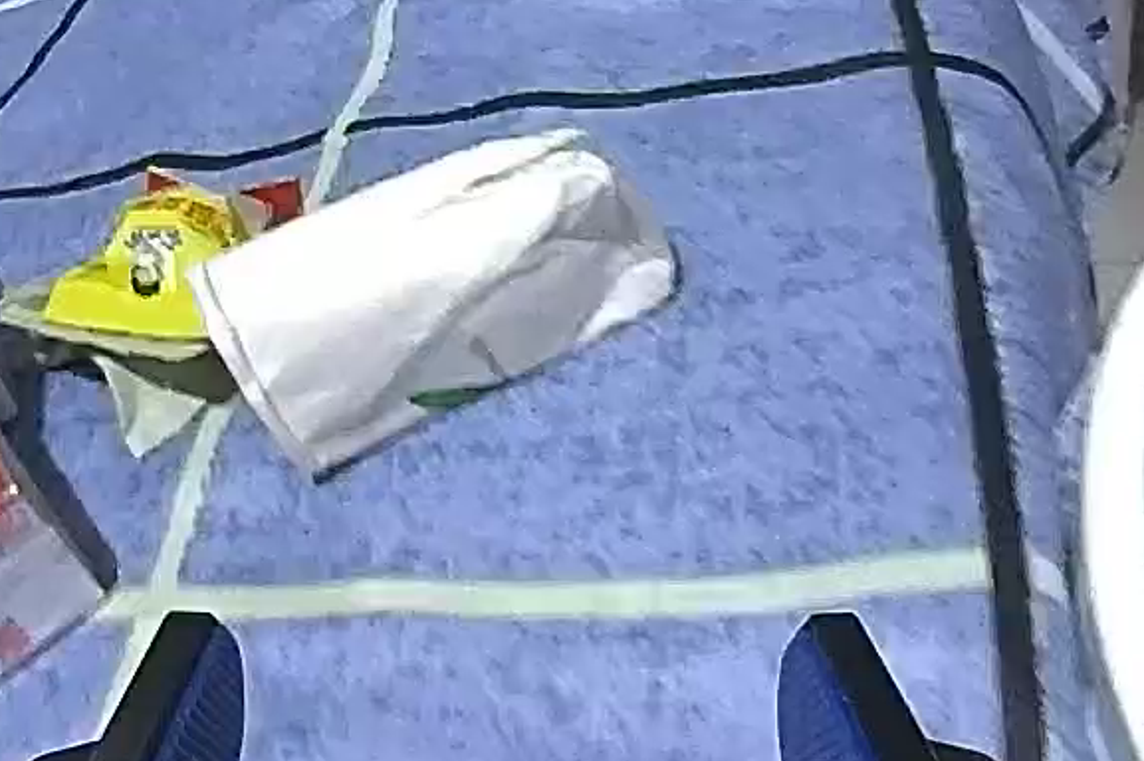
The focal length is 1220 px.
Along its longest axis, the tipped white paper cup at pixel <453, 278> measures 9 centimeters.
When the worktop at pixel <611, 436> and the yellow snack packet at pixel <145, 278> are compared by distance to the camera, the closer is the worktop.
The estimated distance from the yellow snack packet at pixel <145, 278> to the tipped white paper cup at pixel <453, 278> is 9 centimeters.
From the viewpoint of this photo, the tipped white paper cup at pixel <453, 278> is 23 centimeters away.
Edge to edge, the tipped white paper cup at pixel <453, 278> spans 5 centimeters.
